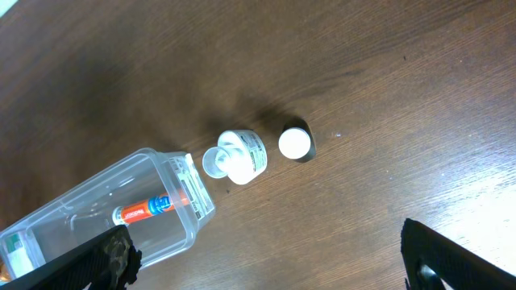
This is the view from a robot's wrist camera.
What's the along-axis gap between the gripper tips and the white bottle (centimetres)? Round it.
Roughly 17cm.
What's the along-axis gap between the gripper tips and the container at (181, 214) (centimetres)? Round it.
Roughly 17cm.
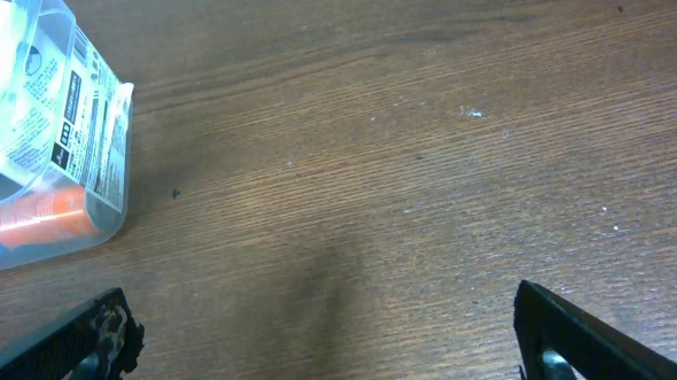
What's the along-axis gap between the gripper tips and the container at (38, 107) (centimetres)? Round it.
Roughly 7cm.
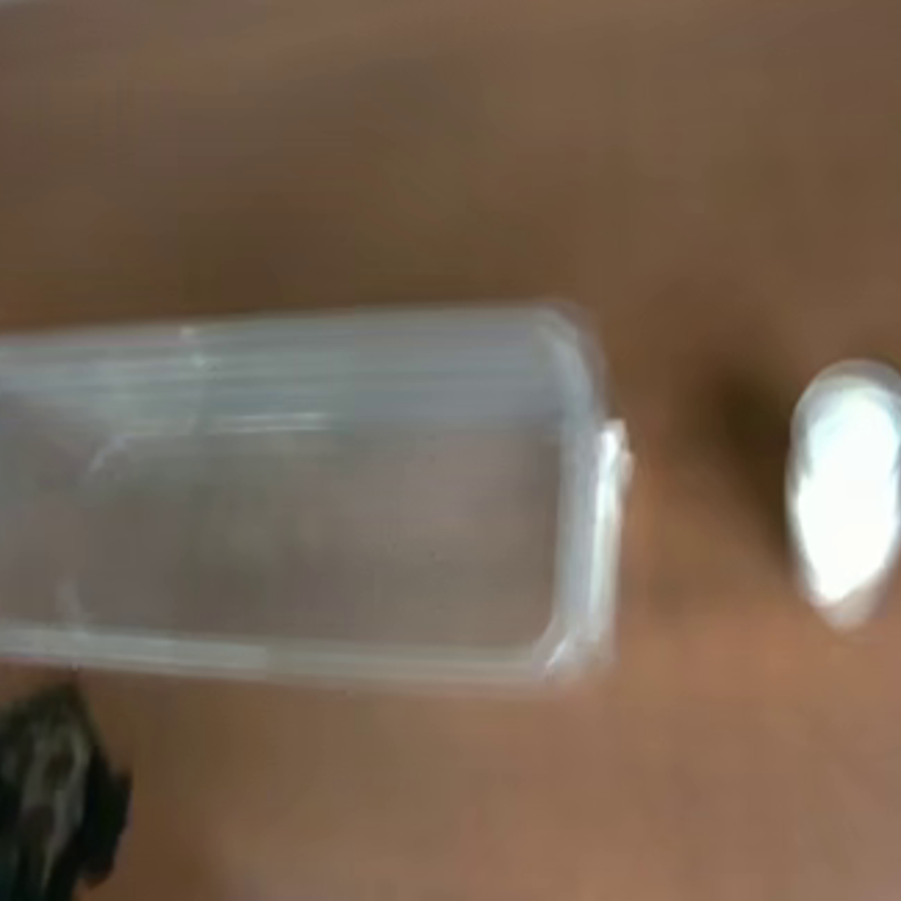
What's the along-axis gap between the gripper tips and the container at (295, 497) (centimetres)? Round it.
Roughly 32cm.
